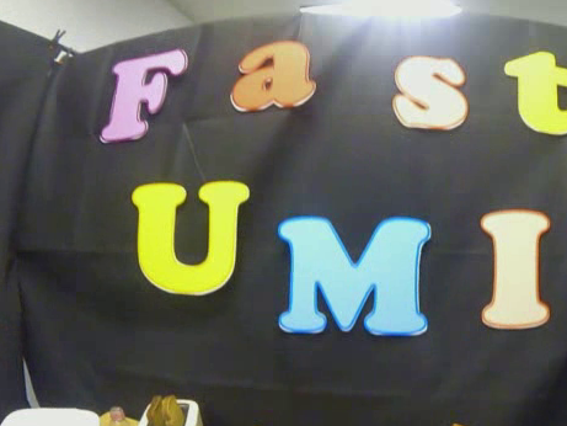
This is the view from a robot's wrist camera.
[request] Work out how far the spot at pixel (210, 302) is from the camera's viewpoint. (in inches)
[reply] Around 37.4in
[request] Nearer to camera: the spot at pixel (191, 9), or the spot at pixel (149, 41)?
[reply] The spot at pixel (149, 41)
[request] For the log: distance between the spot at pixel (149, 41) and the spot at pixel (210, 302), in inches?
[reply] Around 37.0in
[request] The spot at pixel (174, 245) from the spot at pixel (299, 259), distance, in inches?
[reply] Around 12.8in
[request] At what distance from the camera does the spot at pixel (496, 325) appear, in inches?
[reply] Around 29.9in
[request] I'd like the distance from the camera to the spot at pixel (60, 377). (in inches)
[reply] Around 37.7in
